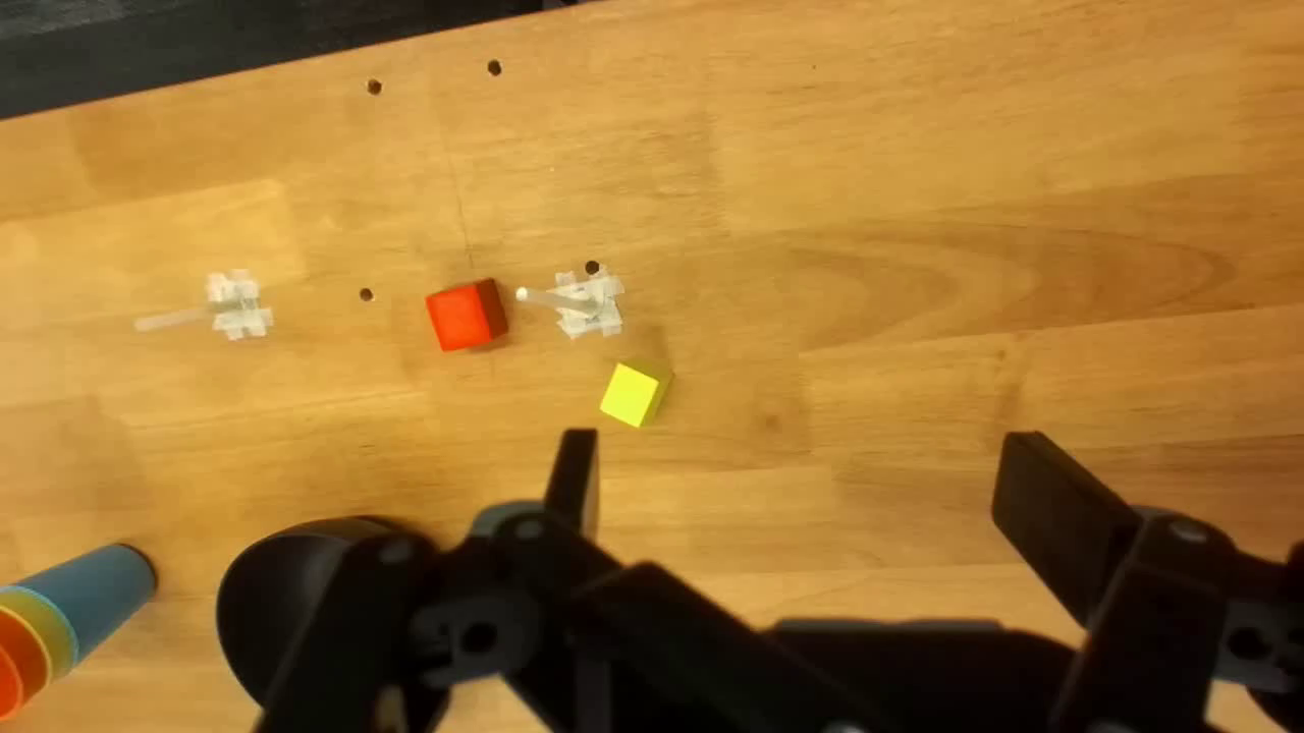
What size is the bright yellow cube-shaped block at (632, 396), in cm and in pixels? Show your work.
True span ≈ 3.8 cm
Edges: (623, 420), (646, 365)
Span in the image = sqrt((646 - 623)^2 + (420 - 365)^2) = 60 px
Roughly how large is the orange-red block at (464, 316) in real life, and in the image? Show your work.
True span ≈ 4.5 cm
Edges: (433, 325), (501, 306)
Span in the image = sqrt((501 - 433)^2 + (325 - 306)^2) = 71 px
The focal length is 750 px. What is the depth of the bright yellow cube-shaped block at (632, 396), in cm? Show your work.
Depth = focal length * true span / span in the image = 750 * 3.8 / 60 = 47.5 cm
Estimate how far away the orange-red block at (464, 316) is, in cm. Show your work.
Depth = focal length * true span / span in the image = 750 * 4.5 / 71 = 47.5 cm
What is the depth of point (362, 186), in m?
0.49
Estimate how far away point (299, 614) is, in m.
0.58
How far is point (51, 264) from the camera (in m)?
0.55
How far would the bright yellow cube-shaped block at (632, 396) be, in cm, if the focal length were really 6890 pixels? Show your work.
Depth = focal length * true span / span in the image = 6890 * 3.8 / 60 = 436.4 cm
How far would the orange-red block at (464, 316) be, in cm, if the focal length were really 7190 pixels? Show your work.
Depth = focal length * true span / span in the image = 7190 * 4.5 / 71 = 455.7 cm
